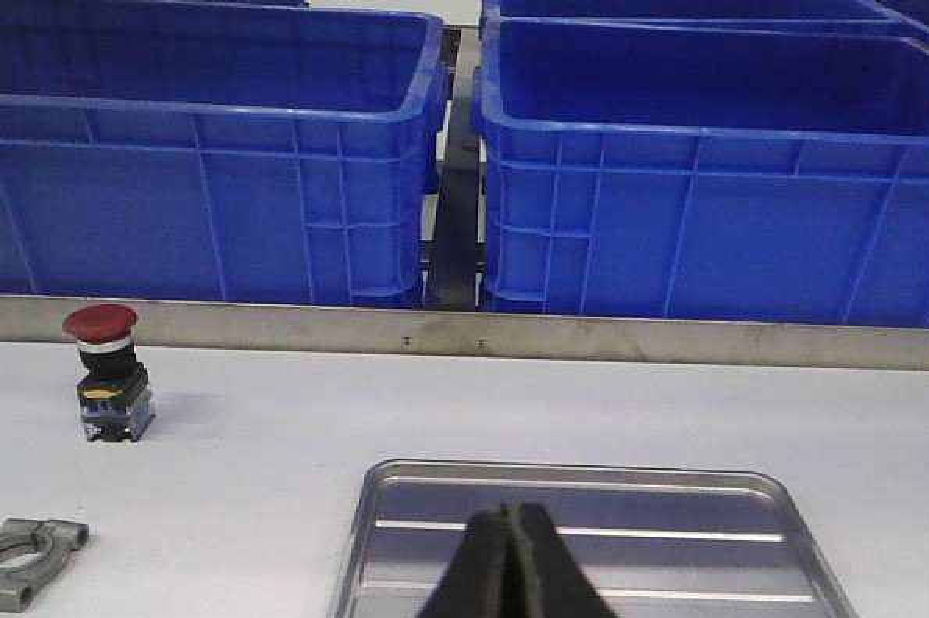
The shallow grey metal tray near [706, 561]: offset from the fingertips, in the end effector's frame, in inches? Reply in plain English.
Measured from the fingertips in gripper coordinates, the shallow grey metal tray near [706, 561] lies 4.0 inches to the right, 6.4 inches down and 9.1 inches forward.
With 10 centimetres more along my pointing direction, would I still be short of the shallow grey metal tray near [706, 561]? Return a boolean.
True
